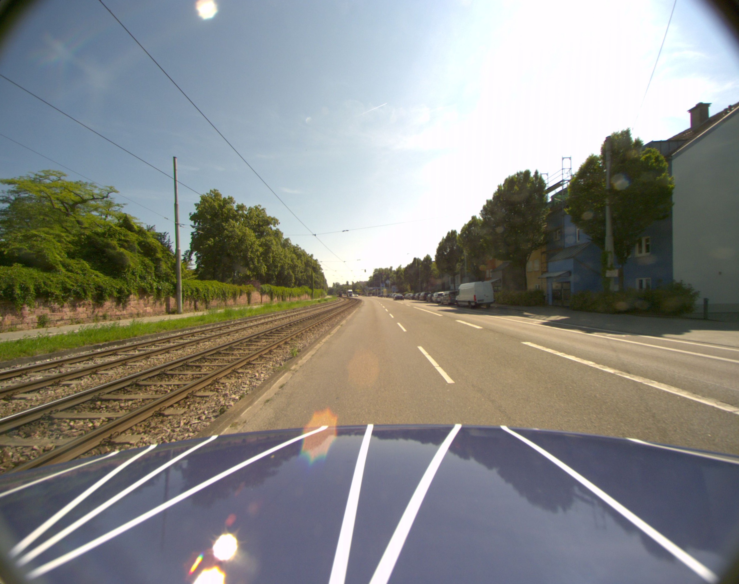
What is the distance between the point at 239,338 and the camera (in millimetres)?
10651

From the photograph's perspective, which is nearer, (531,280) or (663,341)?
(663,341)

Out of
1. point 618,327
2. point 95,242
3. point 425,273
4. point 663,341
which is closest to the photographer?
point 663,341

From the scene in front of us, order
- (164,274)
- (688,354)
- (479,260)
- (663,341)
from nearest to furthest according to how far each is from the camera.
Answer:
(688,354)
(663,341)
(164,274)
(479,260)

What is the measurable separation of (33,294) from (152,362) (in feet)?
30.5

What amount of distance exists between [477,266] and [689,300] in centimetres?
2368

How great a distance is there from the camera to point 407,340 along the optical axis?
878 cm

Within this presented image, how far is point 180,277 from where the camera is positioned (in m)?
22.3

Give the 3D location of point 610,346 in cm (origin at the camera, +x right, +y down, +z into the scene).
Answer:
(684, 148, 742)

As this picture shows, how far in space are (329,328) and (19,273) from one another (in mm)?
13028

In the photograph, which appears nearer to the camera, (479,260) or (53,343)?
(53,343)

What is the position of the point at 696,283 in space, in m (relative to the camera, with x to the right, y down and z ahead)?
(19.35, -0.66, 15.40)

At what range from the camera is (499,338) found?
861 centimetres

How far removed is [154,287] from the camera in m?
17.2

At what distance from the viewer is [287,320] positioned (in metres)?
17.2

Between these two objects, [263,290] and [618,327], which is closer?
[618,327]

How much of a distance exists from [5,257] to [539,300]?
108 ft

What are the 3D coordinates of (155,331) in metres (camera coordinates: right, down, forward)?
(-8.49, 1.43, 10.21)

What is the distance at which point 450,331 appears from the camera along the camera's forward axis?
414 inches

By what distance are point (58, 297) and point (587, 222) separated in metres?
30.5

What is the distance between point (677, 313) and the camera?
588 inches

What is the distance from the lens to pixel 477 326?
1151 centimetres

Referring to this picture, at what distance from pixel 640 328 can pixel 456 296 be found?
73.0 ft
